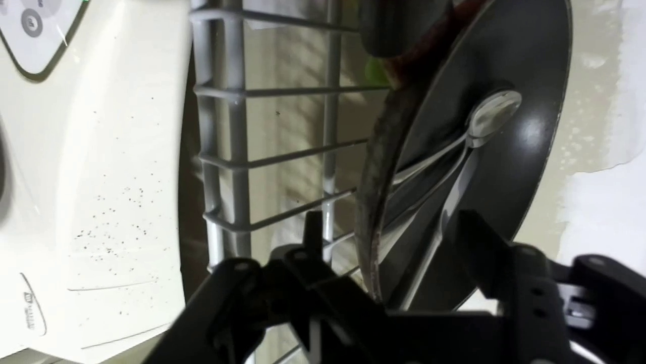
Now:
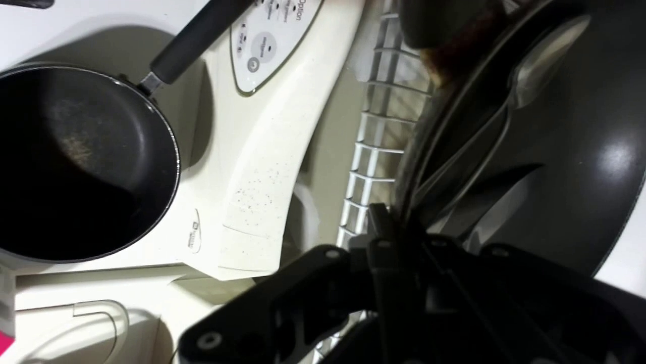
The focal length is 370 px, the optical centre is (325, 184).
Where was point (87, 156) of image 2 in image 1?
out of view
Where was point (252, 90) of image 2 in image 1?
[43, 70]
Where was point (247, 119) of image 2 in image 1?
[51, 121]
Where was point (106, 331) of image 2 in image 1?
out of view
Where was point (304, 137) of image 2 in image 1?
[167, 129]
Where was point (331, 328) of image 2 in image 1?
on the gripper
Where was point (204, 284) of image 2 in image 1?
out of view
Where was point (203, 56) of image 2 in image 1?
out of view
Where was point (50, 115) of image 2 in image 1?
out of view
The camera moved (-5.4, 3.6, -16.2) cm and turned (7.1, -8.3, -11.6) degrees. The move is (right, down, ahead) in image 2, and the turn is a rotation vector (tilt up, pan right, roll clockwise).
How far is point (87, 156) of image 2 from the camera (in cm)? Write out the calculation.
Same point in image 1: out of view, so can't triangulate
Depth by eye ≈ 43.5 cm
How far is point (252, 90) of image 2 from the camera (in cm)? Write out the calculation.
Same point in image 1: (43, 70)
Lens distortion: small
With the camera's turn undone = (43, 70) rotated by (-7.1, 8.3, 11.6) degrees = (148, 83)
Disparity in x = 148 - 252 = -104 px
Pixels from centre = 148 - 325 = -177 px
Depth = (focal length · move right - pixels from centre · move ahead) / disparity = (370 · (-5.4) - (-177) · (-16.2)) / (-104) = (-1998 - 2867.4) / (-104) = -4865.4 / (-104) = 46.8 cm
